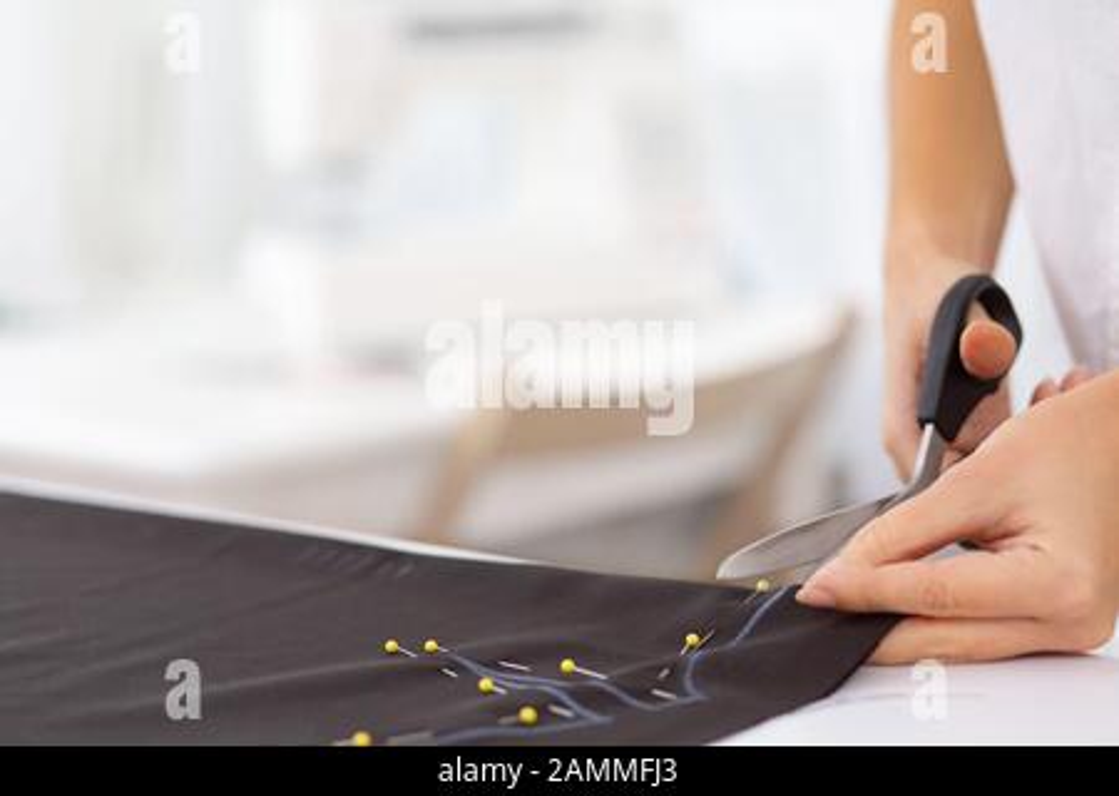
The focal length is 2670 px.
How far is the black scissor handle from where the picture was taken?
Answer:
The camera is 1.28m from the black scissor handle.
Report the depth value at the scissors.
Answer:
The scissors sits about 1.27m away.
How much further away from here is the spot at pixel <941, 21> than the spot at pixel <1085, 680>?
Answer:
The gap is 0.46m.
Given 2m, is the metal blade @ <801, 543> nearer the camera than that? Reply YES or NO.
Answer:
YES.
